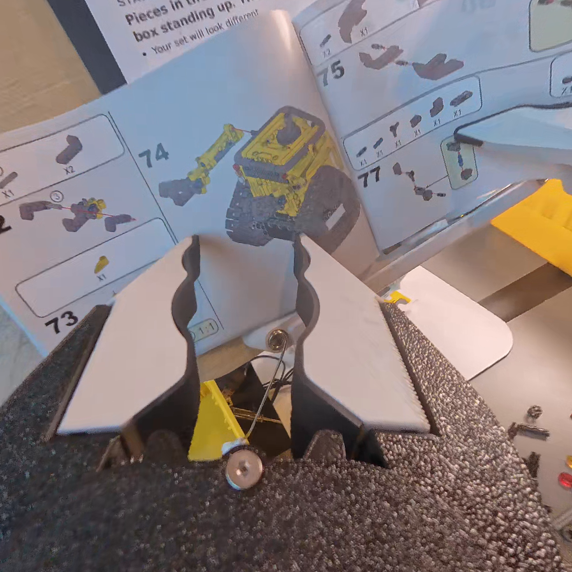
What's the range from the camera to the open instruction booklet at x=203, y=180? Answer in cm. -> About 13.6 cm.
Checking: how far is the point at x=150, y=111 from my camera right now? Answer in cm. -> About 12.4 cm.
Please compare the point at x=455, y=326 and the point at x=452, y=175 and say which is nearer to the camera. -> The point at x=452, y=175.
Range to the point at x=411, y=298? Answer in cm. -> About 36.0 cm.
